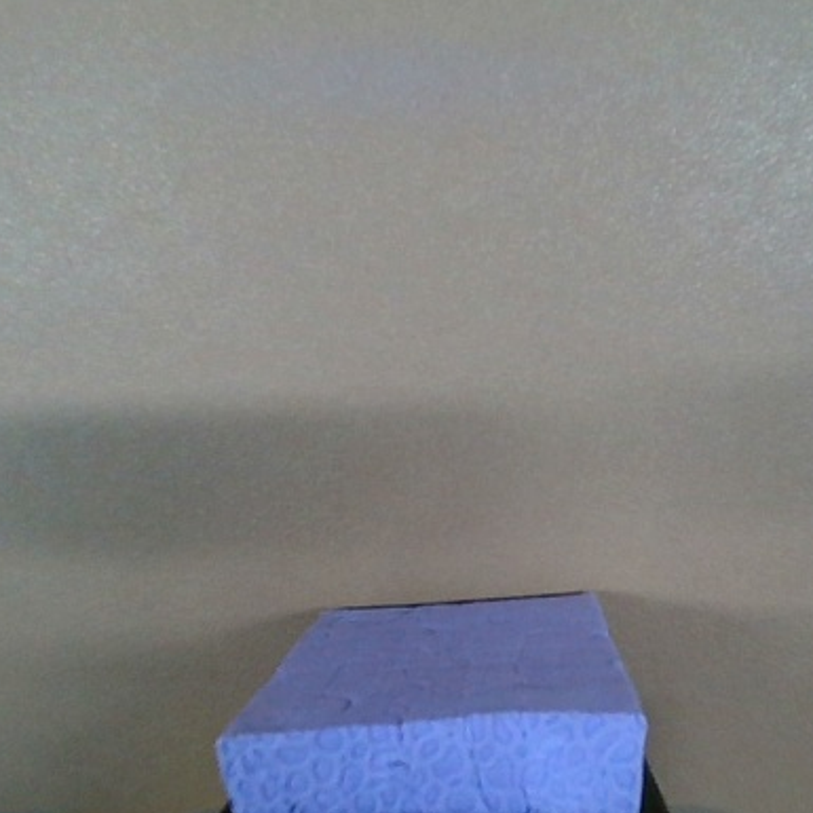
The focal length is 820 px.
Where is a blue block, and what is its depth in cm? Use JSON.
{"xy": [433, 765], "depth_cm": 11.7}
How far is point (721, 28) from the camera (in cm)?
15.9
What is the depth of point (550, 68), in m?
0.161
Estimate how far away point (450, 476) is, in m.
0.175
